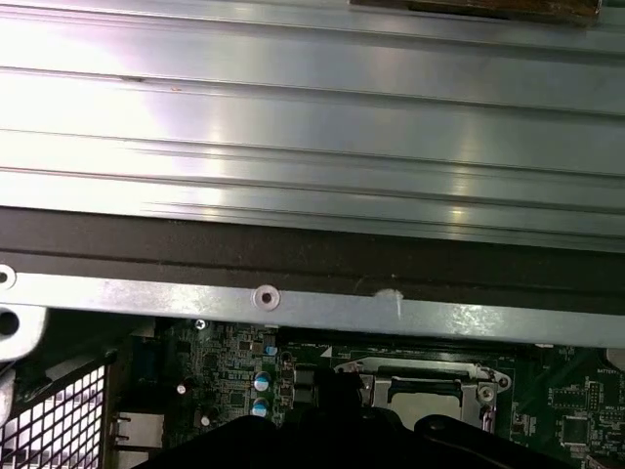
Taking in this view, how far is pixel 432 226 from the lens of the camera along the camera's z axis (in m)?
0.255

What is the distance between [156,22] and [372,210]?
0.599 ft

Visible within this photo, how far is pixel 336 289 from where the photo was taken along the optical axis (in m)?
0.073

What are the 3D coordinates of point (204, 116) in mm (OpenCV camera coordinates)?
(-69, -79, 248)

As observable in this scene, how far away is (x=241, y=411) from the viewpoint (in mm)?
220

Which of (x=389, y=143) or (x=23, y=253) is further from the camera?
(x=389, y=143)

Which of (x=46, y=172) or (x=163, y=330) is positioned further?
(x=46, y=172)

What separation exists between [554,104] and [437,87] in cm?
7.6

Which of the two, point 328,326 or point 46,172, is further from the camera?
point 46,172

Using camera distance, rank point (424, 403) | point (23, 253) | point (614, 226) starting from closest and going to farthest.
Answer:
point (23, 253) → point (424, 403) → point (614, 226)

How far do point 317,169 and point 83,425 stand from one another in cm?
18.5

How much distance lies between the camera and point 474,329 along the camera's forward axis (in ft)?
0.241

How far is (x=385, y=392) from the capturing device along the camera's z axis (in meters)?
0.215

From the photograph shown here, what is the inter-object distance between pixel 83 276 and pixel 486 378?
21.8cm

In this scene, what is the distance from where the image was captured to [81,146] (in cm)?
24.8

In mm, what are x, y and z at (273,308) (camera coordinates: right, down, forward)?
(-7, 13, 73)

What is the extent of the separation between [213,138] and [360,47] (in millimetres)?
110

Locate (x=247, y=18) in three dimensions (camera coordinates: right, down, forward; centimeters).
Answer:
(-4.1, -13.9, 24.1)

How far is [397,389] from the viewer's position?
21.5cm

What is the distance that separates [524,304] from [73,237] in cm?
8.6

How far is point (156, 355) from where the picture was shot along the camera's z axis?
0.216 m

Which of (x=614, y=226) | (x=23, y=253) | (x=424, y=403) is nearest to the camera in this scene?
(x=23, y=253)

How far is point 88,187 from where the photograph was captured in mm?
252
